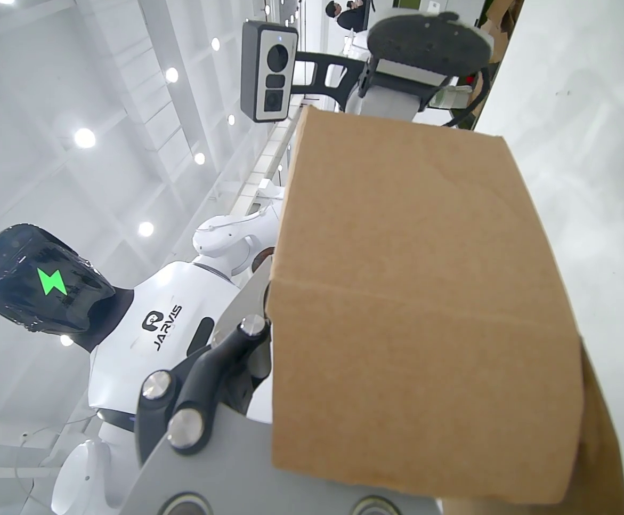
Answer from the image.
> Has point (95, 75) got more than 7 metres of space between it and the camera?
no
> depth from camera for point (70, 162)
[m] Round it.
3.0
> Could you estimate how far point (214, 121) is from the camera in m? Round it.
5.1
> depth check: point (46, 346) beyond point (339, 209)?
yes
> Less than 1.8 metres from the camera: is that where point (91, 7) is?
no
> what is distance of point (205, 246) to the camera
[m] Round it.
0.5
